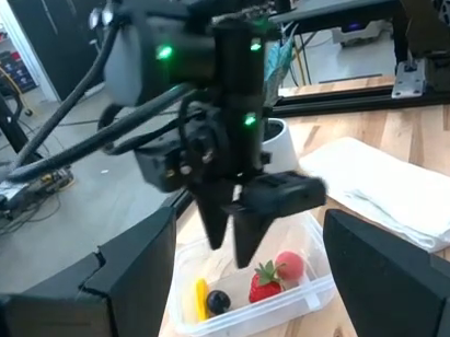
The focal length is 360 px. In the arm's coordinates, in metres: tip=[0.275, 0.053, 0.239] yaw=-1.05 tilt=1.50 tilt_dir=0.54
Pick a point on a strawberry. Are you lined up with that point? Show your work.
Strawberry: at (265, 287)
Where the gripper would land if lowered straight down: below the picture
Gap right in the picture ~ -0.014 m
Gap up in the picture ~ 0.188 m
Picture right, in the arm's axes = (cos(yaw), sin(yaw)) = (cos(-1.05), sin(-1.05)) = (0.498, -0.867)
Picture up, in the arm's axes = (-sin(yaw), cos(yaw)) = (0.867, 0.498)
Move = gap right * picture right + gap up * picture up = -0.014 * (0.498, -0.867) + 0.188 * (0.867, 0.498) = (0.156, 0.106) m
Goal = tip + move = (0.275, 0.053) + (0.156, 0.106) = (0.431, 0.159) m
Distance to move = sqrt(0.156**2 + 0.106**2) = 0.189 m
Lined up (within 0.02 m)? 0.189 >= 0.02, so no
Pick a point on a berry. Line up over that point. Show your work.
Berry: at (289, 262)
Where the gripper would land if lowered straight down: below the picture
Gap right in the picture ~ 0.017 m
Gap up in the picture ~ 0.214 m
Picture right, in the arm's axes = (cos(yaw), sin(yaw)) = (cos(-1.05), sin(-1.05)) = (0.498, -0.867)
Picture up, in the arm's axes = (-sin(yaw), cos(yaw)) = (0.867, 0.498)
Move = gap right * picture right + gap up * picture up = 0.017 * (0.498, -0.867) + 0.214 * (0.867, 0.498) = (0.194, 0.092) m
Goal = tip + move = (0.275, 0.053) + (0.194, 0.092) = (0.469, 0.145) m
Distance to move = sqrt(0.194**2 + 0.092**2) = 0.215 m
Lined up already (within 0.02 m)? 0.215 >= 0.02, so no
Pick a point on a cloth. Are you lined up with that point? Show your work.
Cloth: at (430, 207)
Where the gripper would land if lowered straight down: below the picture
Gap right in the picture ~ 0.178 m
Gap up in the picture ~ 0.237 m
Picture right, in the arm's axes = (cos(yaw), sin(yaw)) = (cos(-1.05), sin(-1.05)) = (0.498, -0.867)
Picture up, in the arm's axes = (-sin(yaw), cos(yaw)) = (0.867, 0.498)
Move = gap right * picture right + gap up * picture up = 0.178 * (0.498, -0.867) + 0.237 * (0.867, 0.498) = (0.294, -0.036) m
Goal = tip + move = (0.275, 0.053) + (0.294, -0.036) = (0.569, 0.017) m
Distance to move = sqrt(0.294**2 + (-0.036)**2) = 0.296 m
Lined up (within 0.02 m)? 0.296 >= 0.02, so no
